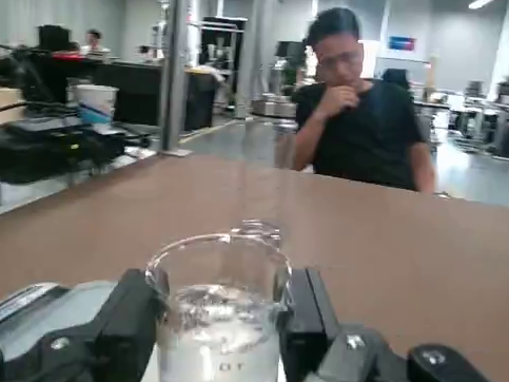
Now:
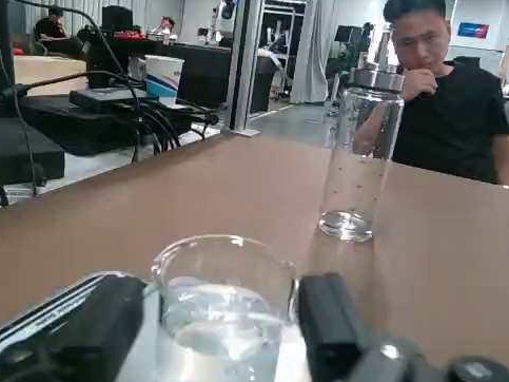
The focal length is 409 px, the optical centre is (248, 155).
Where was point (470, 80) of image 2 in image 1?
[387, 94]
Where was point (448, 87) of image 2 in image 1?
[368, 101]
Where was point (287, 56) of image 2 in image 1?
[230, 71]
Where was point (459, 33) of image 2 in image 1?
[390, 46]
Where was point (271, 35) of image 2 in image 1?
[213, 51]
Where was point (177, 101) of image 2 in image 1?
[111, 127]
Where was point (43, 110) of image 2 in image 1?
out of view
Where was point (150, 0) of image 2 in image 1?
[87, 18]
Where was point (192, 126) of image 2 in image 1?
[126, 149]
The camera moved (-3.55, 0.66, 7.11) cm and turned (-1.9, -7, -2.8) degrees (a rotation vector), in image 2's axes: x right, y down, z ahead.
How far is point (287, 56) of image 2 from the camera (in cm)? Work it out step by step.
Match in image 1: (230, 71)
Lens distortion: small
Corrected for the turn = (230, 71) rotated by (1.9, 7, 2.8) degrees = (285, 57)
Parallax in x = 285 - 287 = -2 px, too small to triangulate
Depth ≈ 629.5 cm
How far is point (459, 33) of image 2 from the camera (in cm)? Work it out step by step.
Match in image 1: (390, 46)
Lens distortion: small
Corrected for the turn = (390, 46) rotated by (1.9, 7, 2.8) degrees = (456, 34)
Parallax in x = 456 - 459 = -3 px, too small to triangulate
Depth ≈ 618.3 cm
